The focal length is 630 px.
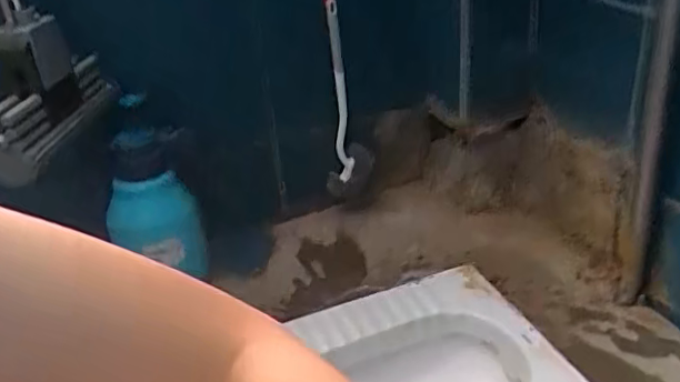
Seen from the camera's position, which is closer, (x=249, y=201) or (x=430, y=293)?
(x=430, y=293)

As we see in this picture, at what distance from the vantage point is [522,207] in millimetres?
1195

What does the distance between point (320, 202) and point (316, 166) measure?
0.350 feet

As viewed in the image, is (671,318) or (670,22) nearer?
(670,22)

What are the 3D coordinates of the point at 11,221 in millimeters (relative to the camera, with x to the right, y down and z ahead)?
(-117, 11, 227)

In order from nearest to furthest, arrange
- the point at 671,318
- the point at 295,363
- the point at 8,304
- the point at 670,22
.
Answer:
the point at 8,304 → the point at 295,363 → the point at 670,22 → the point at 671,318

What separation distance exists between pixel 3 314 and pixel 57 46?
27.63 inches

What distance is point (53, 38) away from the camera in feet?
2.715

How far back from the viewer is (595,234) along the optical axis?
43.46 inches

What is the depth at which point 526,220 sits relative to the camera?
3.827 ft

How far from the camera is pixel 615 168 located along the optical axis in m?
0.995

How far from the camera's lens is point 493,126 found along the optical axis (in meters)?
1.184

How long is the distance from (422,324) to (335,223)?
33.0 centimetres

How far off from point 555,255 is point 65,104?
858 millimetres

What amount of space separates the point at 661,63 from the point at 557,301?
384 millimetres

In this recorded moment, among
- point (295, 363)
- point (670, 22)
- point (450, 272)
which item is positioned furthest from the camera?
point (450, 272)

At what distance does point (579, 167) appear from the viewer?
3.334ft

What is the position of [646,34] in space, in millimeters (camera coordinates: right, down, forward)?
(430, -219, 896)

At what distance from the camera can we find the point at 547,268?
1174mm

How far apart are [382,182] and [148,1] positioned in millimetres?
566

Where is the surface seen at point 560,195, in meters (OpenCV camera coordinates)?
(0.386, 0.009, 1.111)

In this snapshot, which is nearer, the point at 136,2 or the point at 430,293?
the point at 136,2

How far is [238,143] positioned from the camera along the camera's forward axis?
4.112ft
